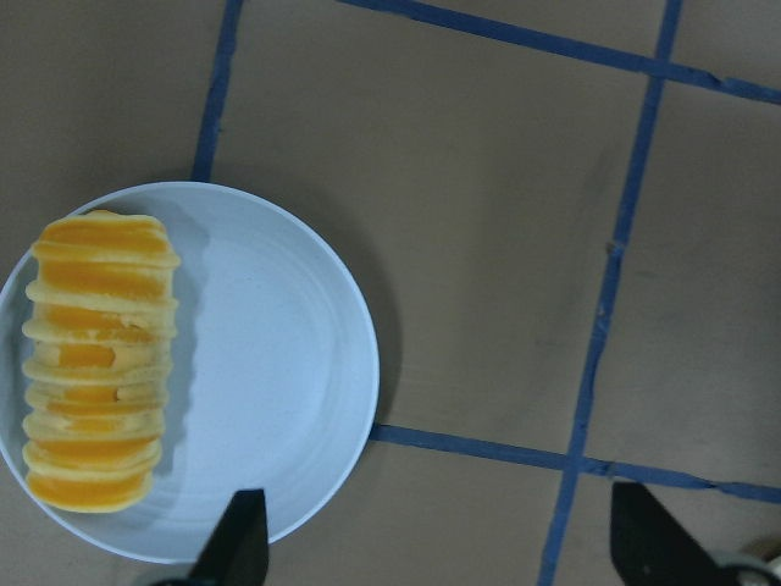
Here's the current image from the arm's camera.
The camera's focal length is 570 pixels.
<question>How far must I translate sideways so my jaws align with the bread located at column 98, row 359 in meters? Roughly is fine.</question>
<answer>0.15 m left</answer>
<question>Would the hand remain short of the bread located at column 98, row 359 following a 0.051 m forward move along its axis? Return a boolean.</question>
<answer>True</answer>
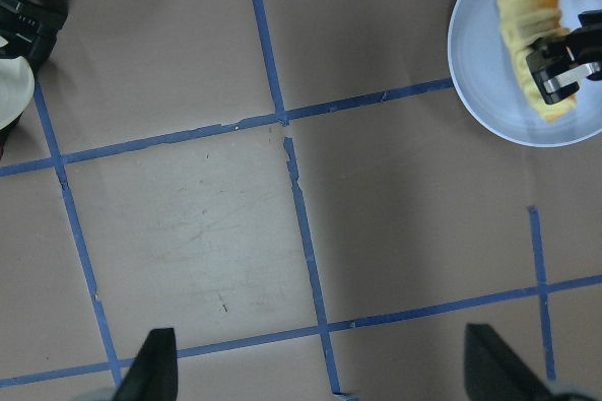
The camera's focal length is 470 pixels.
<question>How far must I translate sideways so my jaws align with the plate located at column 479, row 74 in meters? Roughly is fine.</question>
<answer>0.18 m right</answer>
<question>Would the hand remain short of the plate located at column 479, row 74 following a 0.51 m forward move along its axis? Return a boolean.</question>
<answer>False</answer>
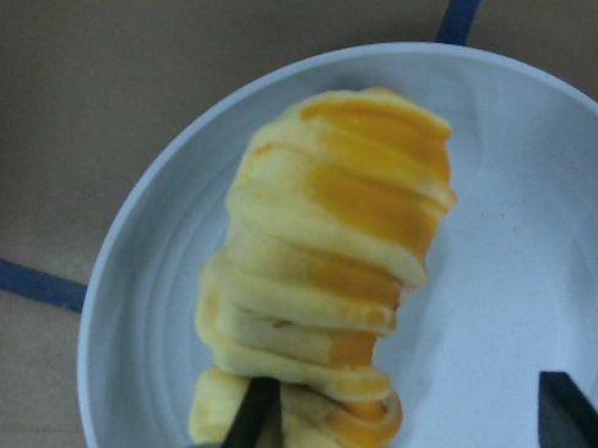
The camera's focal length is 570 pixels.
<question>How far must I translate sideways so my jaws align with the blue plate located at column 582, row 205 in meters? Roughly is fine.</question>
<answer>0.06 m right</answer>
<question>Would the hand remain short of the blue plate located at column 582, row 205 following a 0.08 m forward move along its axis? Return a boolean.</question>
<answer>False</answer>
